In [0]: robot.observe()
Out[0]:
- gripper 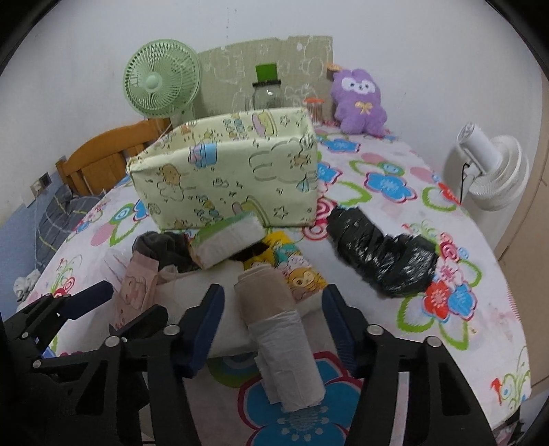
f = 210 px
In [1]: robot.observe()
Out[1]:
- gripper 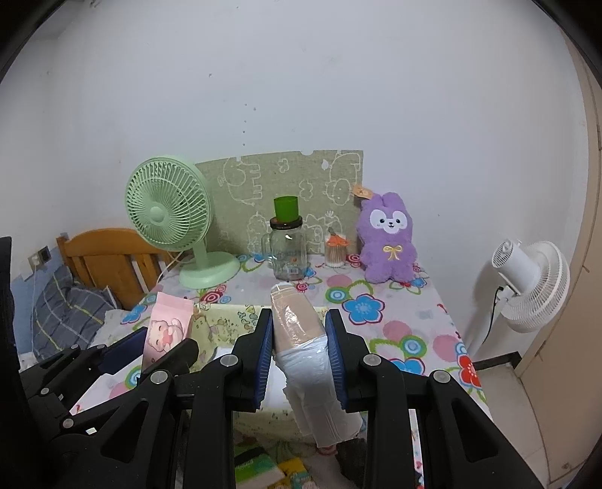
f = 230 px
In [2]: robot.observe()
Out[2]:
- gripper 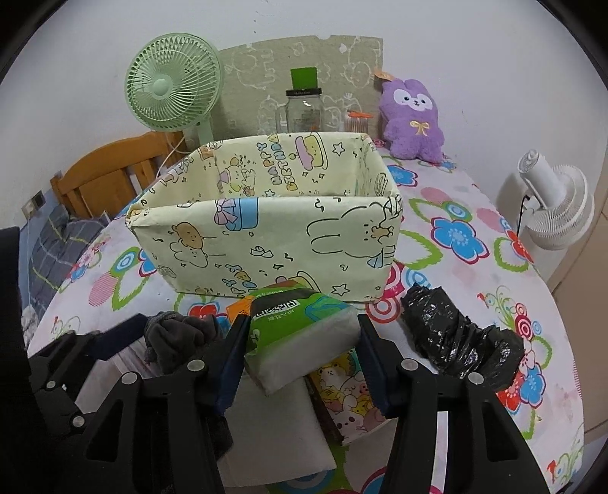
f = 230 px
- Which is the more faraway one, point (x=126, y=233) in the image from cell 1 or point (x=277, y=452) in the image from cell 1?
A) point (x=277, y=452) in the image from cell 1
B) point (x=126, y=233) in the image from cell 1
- B) point (x=126, y=233) in the image from cell 1
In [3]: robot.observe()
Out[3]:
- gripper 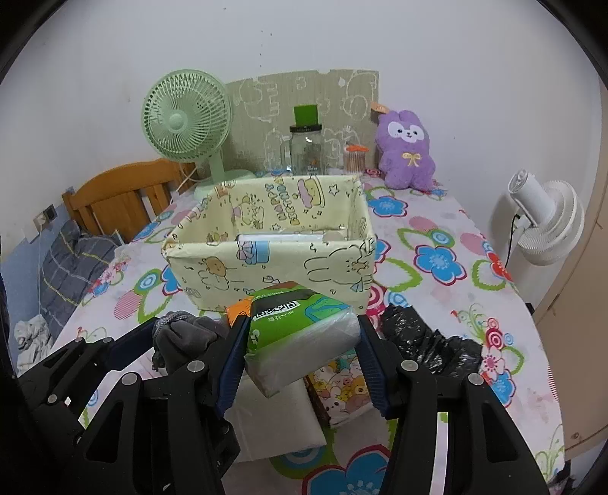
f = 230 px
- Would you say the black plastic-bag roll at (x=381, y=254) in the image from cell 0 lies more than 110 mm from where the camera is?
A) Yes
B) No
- A) Yes
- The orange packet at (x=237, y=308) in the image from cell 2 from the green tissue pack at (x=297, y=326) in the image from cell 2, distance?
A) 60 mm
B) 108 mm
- A) 60 mm
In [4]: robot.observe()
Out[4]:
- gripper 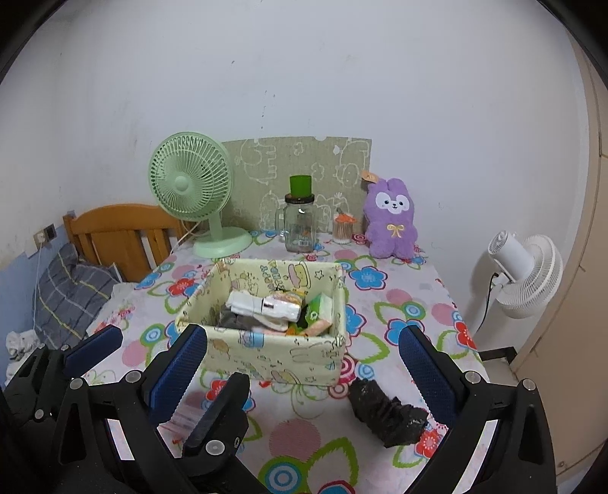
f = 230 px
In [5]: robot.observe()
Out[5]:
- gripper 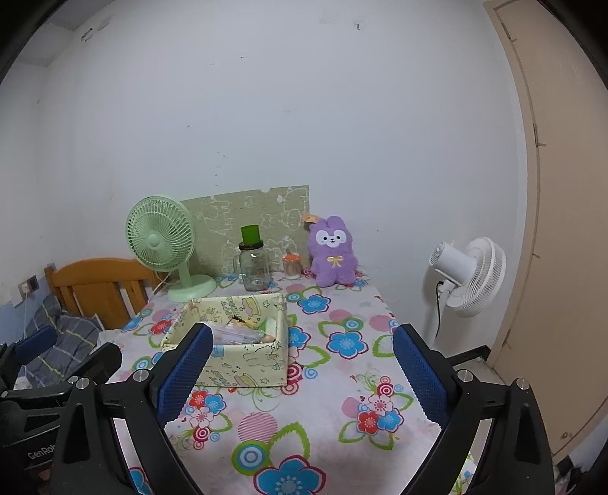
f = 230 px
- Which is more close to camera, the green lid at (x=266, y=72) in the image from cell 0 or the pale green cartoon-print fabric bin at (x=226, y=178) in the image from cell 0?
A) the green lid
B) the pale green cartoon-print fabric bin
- B) the pale green cartoon-print fabric bin
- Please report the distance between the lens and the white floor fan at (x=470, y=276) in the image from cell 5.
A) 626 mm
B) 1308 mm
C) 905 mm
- A) 626 mm
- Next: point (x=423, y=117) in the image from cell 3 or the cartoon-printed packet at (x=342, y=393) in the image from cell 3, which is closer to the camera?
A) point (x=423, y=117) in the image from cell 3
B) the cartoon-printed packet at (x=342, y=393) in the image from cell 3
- B) the cartoon-printed packet at (x=342, y=393) in the image from cell 3
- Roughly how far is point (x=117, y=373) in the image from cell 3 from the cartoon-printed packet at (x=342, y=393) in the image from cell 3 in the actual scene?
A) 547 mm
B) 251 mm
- B) 251 mm
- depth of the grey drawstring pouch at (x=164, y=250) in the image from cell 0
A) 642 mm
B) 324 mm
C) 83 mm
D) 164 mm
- D) 164 mm
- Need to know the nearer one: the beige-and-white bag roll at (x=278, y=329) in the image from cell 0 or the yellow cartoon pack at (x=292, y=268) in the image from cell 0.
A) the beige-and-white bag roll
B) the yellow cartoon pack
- A) the beige-and-white bag roll
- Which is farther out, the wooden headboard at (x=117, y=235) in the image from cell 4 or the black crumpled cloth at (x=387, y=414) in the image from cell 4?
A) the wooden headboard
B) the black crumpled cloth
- A) the wooden headboard
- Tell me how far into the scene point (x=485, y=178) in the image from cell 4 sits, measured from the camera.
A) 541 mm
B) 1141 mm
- A) 541 mm
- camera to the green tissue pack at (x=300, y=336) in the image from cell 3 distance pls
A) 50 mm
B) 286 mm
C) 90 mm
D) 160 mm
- C) 90 mm
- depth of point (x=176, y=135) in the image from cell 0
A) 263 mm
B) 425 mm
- A) 263 mm
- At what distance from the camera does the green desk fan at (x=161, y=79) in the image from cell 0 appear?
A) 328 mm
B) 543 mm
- A) 328 mm
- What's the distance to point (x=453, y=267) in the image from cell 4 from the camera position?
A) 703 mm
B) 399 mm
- A) 703 mm
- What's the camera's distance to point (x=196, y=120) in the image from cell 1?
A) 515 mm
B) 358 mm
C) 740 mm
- A) 515 mm
